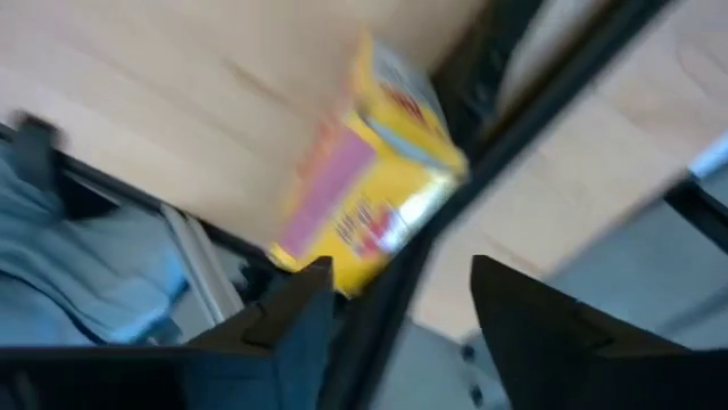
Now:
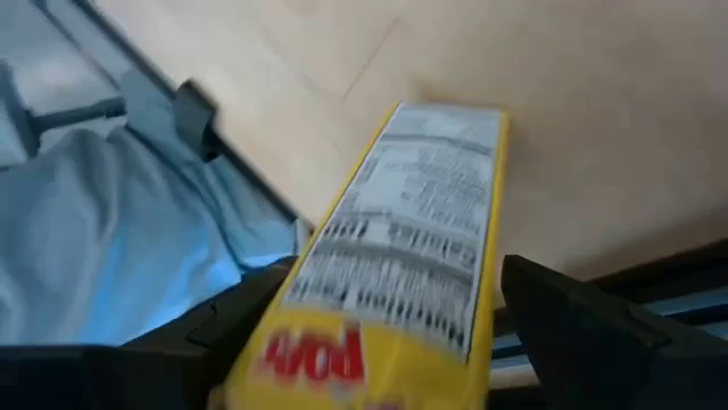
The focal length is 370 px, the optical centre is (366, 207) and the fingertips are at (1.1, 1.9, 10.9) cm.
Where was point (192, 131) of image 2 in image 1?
[34, 167]
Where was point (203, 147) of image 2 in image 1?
[49, 174]
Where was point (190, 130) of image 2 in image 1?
[32, 167]
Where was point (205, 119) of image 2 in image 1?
[42, 141]
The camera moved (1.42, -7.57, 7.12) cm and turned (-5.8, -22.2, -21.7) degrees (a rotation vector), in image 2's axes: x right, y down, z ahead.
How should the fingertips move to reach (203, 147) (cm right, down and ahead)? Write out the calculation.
Same point in image 1: (49, 174)
Lens distortion: small
Corrected for the turn = (49, 174) rotated by (5.8, 22.2, 21.7) degrees = (269, 75)
Parallax in y = 75 - 147 = -72 px
Pixels from centre = 75 - 207 = -132 px
Depth = (focal length * move down - pixels from centre * move ahead) / parallax = (370 * (-7.57) - (-132) * 7.12) / (-72) = (-2800.9 - (-939.84)) / (-72) = -1861.06 / (-72) = 25.8 cm
Right of the camera = (x - centre x) * depth / focal length = (203 - 366) * 25.8 / 370 = -11.4 cm
Down from the camera = (y - centre y) * depth / focal length = (147 - 207) * 25.8 / 370 = -4.2 cm
From the fingertips = (right, down, depth) - fingertips = (-11.4, -4.2, 25.8) - (1.1, 1.9, 10.9) = (-12.5, -6.1, 14.9) cm
Between the fingers? no
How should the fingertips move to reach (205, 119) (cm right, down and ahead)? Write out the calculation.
Same point in image 1: (42, 141)
Lens distortion: small
Corrected for the turn = (42, 141) rotated by (5.8, 22.2, 21.7) degrees = (272, 46)
Parallax in y = 46 - 119 = -73 px
Pixels from centre = 46 - 207 = -161 px
Depth = (focal length * move down - pixels from centre * move ahead) / parallax = (370 * (-7.57) - (-161) * 7.12) / (-73) = (-2800.9 - (-1146.32)) / (-73) = -1654.58 / (-73) = 22.7 cm
Right of the camera = (x - centre x) * depth / focal length = (205 - 366) * 22.7 / 370 = -9.9 cm
Down from the camera = (y - centre y) * depth / focal length = (119 - 207) * 22.7 / 370 = -5.4 cm
From the fingertips = (right, down, depth) - fingertips = (-9.9, -5.4, 22.7) - (1.1, 1.9, 10.9) = (-11.0, -7.3, 11.8) cm
Between the fingers? no
